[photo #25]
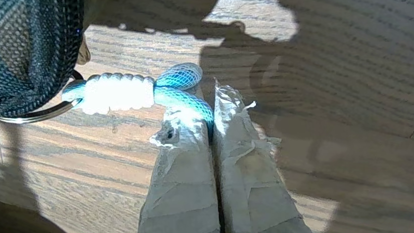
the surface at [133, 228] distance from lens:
0.327 metres.
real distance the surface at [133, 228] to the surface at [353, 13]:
0.276 metres.
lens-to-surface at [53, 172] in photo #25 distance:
0.297 metres.
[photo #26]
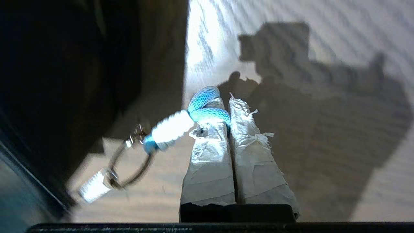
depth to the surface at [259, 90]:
0.221 metres.
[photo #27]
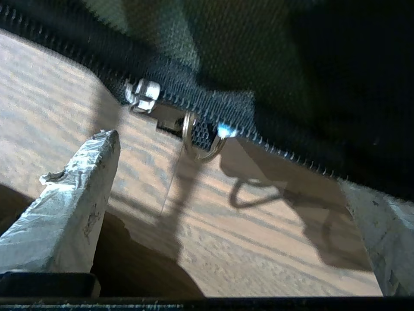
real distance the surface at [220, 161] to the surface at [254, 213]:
0.061 metres.
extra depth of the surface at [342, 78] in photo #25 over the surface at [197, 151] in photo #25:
0.137 metres.
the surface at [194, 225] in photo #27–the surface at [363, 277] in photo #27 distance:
0.170 metres.
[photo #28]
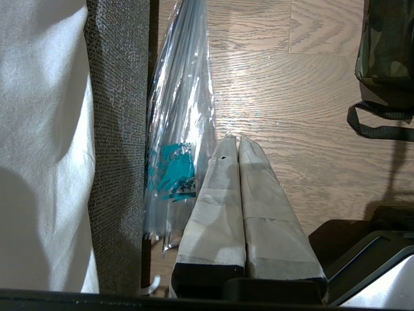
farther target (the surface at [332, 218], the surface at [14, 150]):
The surface at [332, 218].
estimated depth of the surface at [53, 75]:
0.192 metres.
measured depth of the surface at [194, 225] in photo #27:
0.283 metres.
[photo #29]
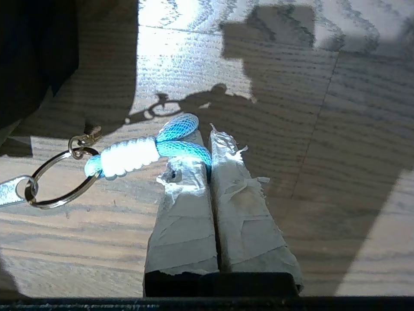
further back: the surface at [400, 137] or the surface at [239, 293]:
The surface at [400, 137].
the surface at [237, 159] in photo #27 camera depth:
0.236 metres.
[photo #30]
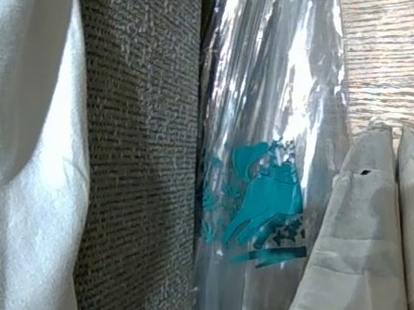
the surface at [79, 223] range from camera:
0.251 metres.
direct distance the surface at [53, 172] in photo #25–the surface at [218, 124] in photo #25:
0.252 metres.
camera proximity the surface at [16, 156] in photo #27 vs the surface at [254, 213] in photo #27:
The surface at [254, 213] in photo #27.
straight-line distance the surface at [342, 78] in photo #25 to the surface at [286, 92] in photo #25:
0.038 metres.
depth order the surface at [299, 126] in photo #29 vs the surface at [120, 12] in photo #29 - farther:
The surface at [299, 126] in photo #29.
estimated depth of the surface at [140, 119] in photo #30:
0.340 metres.
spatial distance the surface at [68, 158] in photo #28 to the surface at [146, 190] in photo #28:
0.281 metres.
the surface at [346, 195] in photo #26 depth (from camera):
0.268 metres.
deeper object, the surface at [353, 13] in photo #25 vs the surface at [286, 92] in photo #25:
The surface at [286, 92] in photo #25.
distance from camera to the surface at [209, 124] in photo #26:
0.098 metres.
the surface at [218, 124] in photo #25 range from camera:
0.104 metres.
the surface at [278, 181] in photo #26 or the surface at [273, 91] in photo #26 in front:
The surface at [278, 181] in photo #26.
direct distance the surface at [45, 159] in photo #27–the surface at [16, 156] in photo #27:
0.039 metres.
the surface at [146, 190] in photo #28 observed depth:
0.494 metres.
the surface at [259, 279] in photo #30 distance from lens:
0.470 metres.
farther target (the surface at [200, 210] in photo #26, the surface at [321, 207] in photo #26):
The surface at [321, 207] in photo #26.
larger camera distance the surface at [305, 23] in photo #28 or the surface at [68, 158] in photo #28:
The surface at [305, 23] in photo #28.
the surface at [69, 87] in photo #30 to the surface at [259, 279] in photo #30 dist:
0.271 metres.
